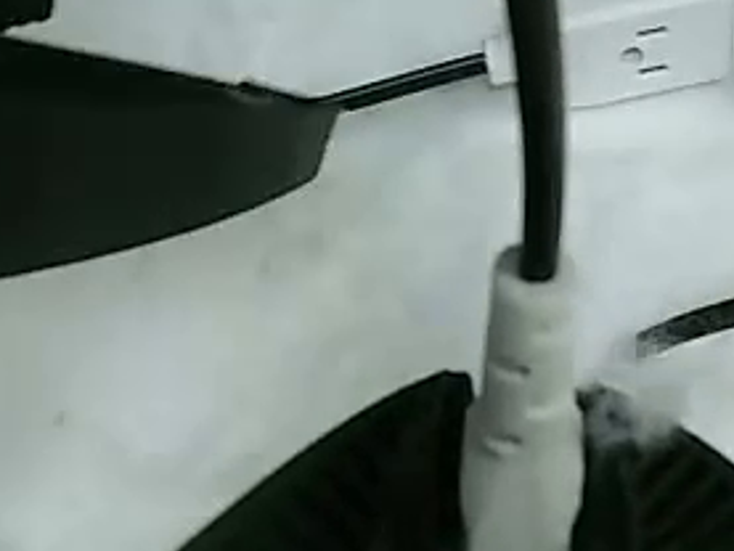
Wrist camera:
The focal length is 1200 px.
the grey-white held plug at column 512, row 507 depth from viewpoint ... 11.9 cm
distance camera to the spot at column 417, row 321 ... 25.1 cm
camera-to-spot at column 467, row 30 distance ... 30.9 cm
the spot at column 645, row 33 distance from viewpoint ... 25.8 cm
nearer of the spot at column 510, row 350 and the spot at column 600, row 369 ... the spot at column 510, row 350
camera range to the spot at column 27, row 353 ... 26.4 cm
